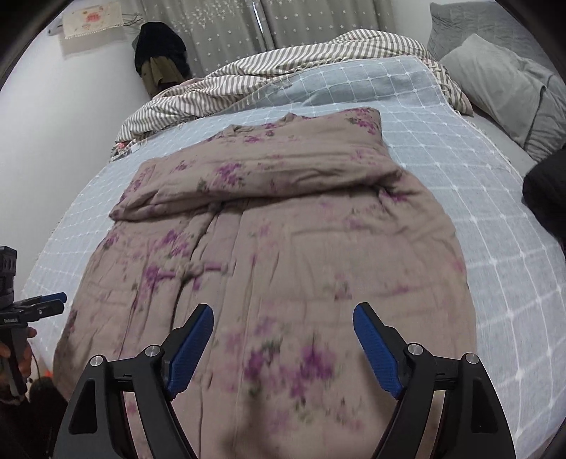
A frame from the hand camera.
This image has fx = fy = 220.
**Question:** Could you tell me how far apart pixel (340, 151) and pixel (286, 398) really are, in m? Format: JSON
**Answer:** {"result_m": 0.272}

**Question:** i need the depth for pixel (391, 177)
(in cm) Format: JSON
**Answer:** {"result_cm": 22.7}

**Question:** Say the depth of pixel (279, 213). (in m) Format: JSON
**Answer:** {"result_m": 0.248}

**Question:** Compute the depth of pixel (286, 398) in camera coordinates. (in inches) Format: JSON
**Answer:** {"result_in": 5.1}

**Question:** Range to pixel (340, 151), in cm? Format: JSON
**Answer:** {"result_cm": 25.4}

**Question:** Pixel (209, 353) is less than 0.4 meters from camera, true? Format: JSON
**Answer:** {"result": true}

